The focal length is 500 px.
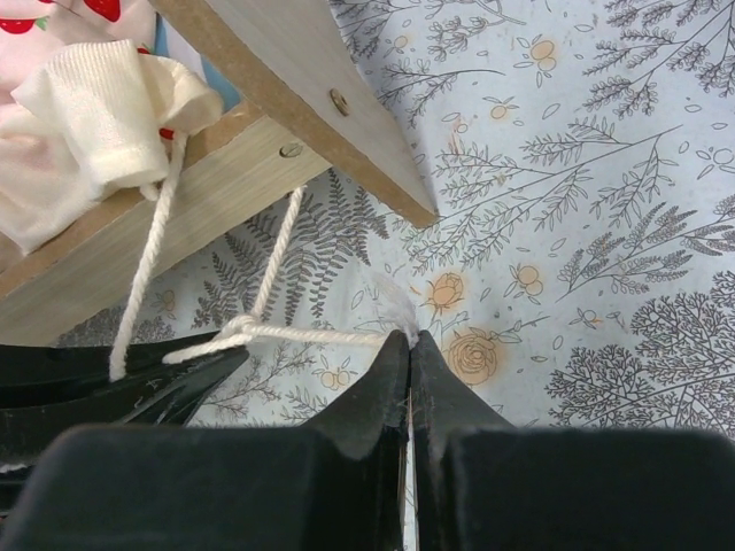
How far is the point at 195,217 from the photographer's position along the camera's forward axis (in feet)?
0.766

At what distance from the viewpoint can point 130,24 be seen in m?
0.261

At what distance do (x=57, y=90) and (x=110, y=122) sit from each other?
20 mm

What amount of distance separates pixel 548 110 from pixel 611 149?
42mm

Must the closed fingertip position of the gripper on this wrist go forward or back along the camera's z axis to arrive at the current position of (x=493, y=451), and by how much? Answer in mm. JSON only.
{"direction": "back", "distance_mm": 117}

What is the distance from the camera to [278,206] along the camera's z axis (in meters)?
0.341

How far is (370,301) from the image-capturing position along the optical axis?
0.957ft

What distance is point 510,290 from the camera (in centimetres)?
25.4

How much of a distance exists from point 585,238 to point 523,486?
23.6cm

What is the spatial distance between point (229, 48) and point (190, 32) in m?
0.011

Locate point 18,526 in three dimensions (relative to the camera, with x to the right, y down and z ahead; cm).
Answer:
(-2.1, 1.5, 3.2)

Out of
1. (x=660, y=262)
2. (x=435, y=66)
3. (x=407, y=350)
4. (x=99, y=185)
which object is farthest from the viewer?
(x=435, y=66)

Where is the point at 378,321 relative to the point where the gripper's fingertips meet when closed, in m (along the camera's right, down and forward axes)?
(-0.006, 0.007, 0.138)

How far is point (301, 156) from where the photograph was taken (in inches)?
8.59

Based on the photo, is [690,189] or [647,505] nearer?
[647,505]

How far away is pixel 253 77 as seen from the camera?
155 mm

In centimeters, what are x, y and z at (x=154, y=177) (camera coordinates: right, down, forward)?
(-7.5, -3.5, 18.4)

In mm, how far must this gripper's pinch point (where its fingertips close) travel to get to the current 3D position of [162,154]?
111

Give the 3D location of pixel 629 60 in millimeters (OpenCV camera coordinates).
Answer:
(138, -113, 249)

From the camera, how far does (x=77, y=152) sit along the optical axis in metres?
0.176

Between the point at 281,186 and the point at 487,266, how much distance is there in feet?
0.372

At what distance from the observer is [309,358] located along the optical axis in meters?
0.303

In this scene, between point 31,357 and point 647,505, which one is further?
point 31,357

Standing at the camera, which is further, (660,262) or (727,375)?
(660,262)

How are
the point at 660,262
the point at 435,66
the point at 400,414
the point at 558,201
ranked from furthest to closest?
the point at 435,66 > the point at 558,201 > the point at 660,262 > the point at 400,414

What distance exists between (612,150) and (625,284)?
0.070 meters

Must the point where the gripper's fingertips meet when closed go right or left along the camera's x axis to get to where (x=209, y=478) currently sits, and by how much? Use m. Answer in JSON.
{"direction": "left", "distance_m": 0.023}
